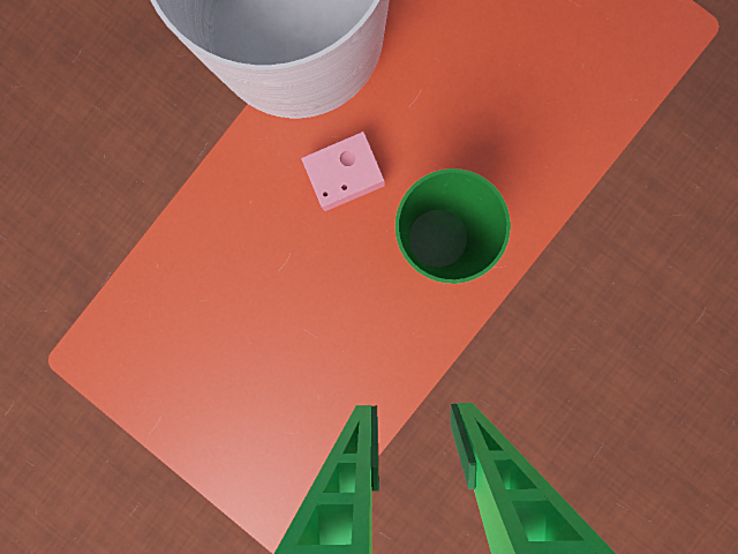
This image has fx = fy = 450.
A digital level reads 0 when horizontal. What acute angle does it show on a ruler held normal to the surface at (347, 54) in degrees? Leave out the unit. 4
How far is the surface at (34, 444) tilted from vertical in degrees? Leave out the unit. 90
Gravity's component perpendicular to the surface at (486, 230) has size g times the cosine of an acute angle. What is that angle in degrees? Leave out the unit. 82
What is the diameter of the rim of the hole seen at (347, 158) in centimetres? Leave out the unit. 1.4
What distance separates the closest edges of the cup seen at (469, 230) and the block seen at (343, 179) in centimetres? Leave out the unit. 3.7
